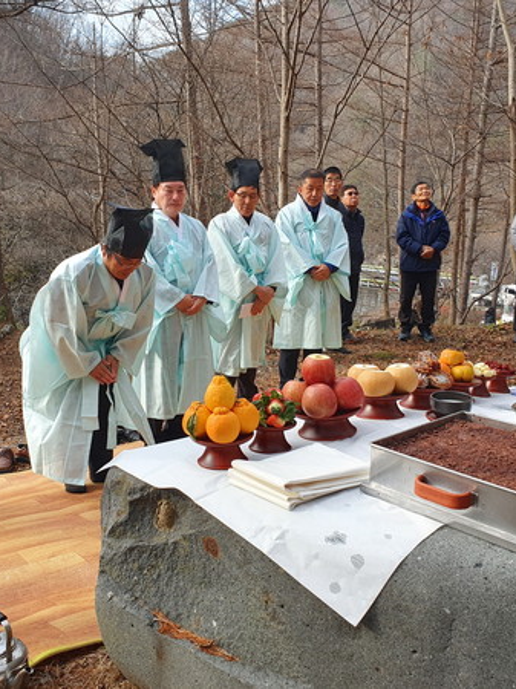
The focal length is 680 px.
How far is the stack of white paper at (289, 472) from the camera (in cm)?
189.3
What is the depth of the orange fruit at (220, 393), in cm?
210.2
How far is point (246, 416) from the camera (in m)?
2.111
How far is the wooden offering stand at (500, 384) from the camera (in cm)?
293.8
